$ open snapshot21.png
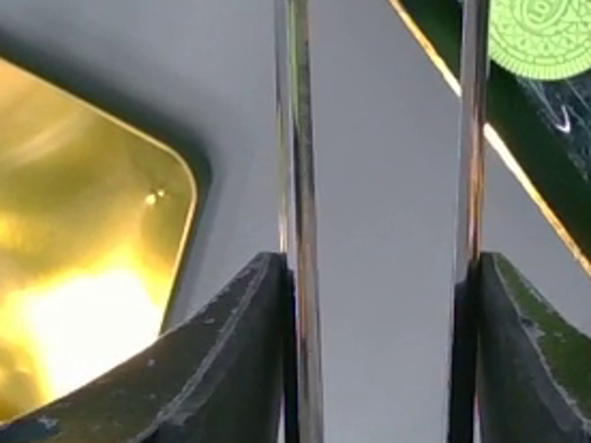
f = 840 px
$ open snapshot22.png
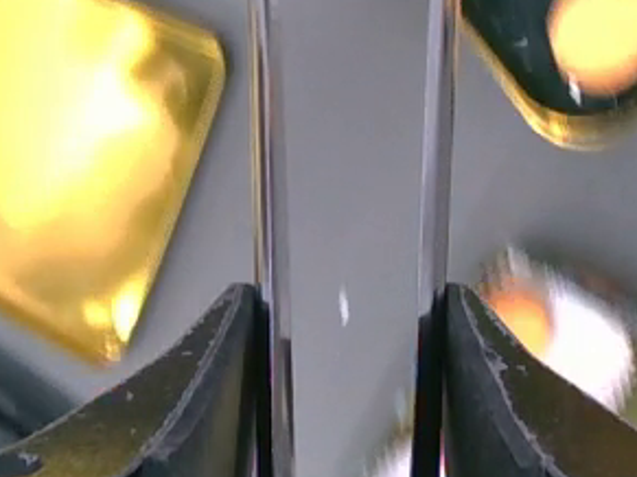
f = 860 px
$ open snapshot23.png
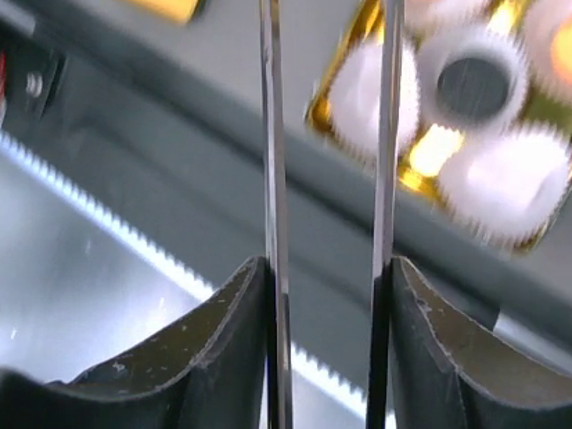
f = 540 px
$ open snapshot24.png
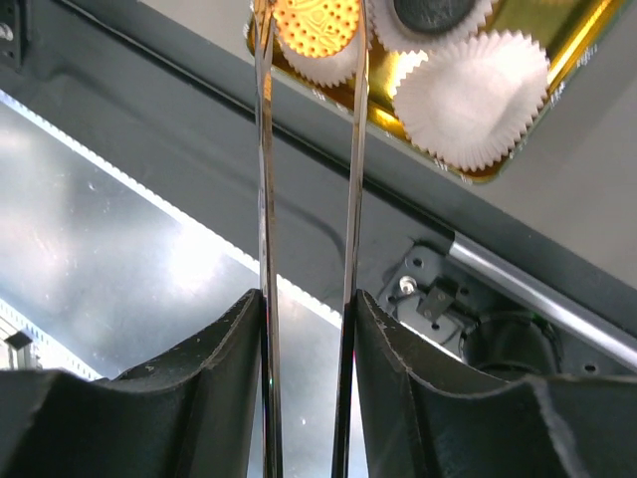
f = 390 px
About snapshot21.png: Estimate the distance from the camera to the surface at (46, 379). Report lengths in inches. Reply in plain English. Around 14.5 inches.
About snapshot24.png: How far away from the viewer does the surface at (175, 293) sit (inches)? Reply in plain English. I'd estimate 17.0 inches.
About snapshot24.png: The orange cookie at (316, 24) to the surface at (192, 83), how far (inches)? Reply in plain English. I'd say 8.2 inches.
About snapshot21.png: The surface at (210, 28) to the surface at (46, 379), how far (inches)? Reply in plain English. Around 6.8 inches.
